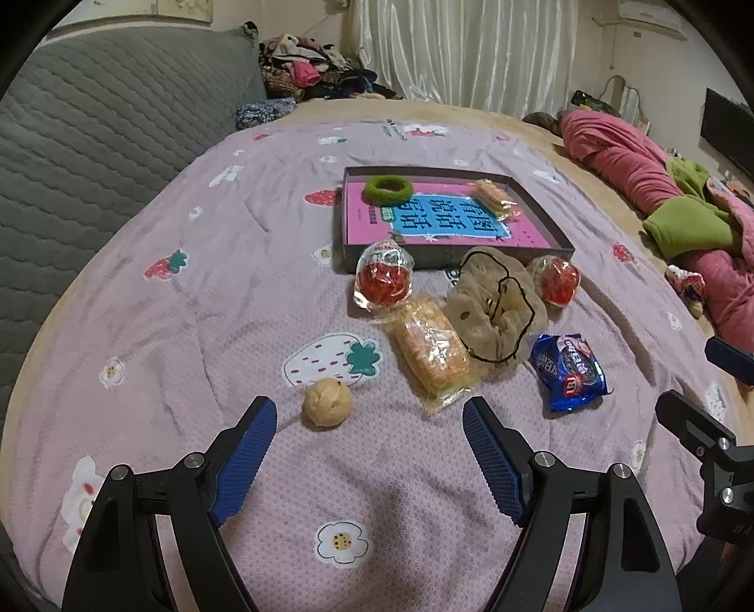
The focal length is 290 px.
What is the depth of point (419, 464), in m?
0.18
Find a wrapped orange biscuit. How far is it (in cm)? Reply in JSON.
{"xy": [492, 196], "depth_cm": 39.6}
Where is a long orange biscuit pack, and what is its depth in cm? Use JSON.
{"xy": [431, 353], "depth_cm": 21.4}
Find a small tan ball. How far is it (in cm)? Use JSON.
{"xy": [326, 403], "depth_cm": 19.1}
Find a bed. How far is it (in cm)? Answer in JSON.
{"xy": [155, 329], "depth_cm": 24.2}
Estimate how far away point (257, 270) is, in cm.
30.3
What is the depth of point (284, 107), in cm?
100.9
